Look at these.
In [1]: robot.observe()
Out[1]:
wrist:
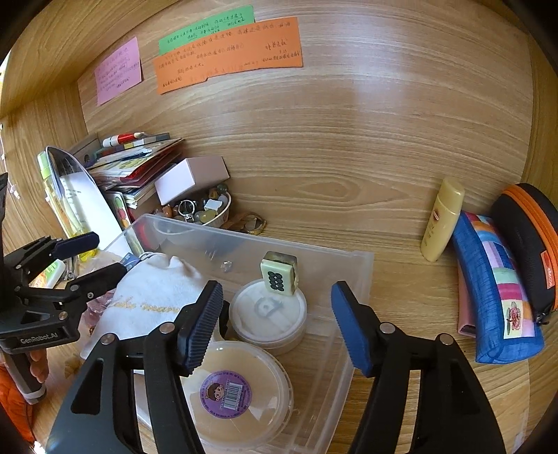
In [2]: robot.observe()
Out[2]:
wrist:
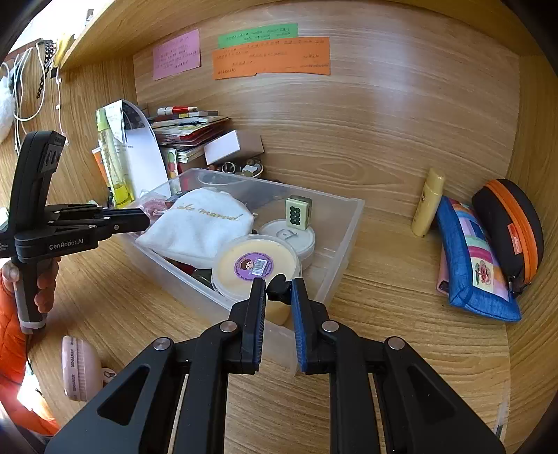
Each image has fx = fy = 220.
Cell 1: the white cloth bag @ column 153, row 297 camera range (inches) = 4.8
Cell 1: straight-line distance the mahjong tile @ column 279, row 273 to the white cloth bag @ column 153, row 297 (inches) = 3.6
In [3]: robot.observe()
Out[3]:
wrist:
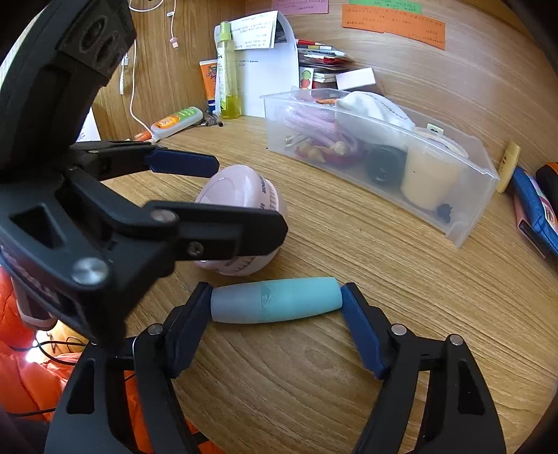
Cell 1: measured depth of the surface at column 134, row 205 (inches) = 8.8
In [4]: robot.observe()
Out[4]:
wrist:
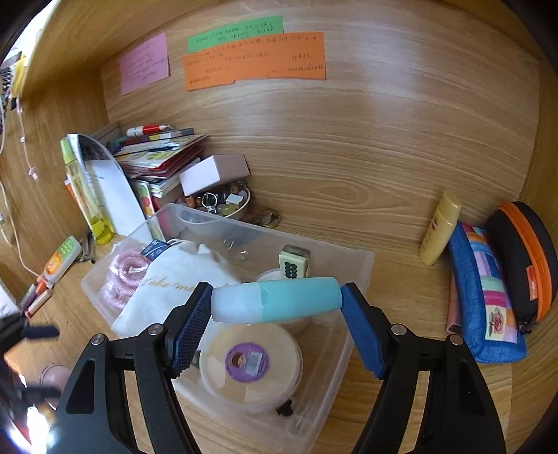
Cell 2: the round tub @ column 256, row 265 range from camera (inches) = 6.1
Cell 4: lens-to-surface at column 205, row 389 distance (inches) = 4.0
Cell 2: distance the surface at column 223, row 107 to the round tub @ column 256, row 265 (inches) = 12.4
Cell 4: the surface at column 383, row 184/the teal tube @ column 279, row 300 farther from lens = surface at column 383, row 184
